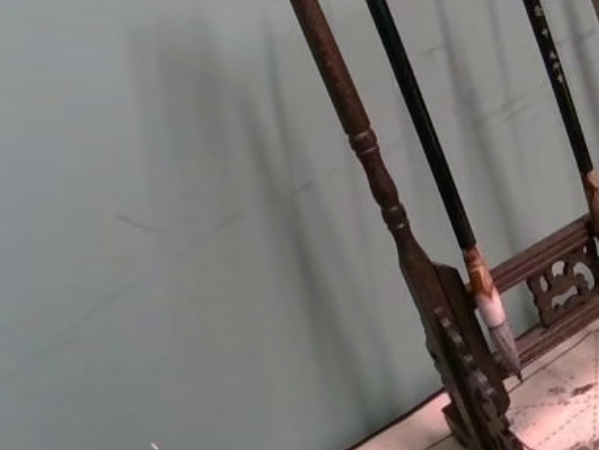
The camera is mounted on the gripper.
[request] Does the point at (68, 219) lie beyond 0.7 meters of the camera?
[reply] No.
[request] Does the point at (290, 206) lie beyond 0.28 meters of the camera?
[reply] Yes.
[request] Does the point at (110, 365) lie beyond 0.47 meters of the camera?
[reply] No.
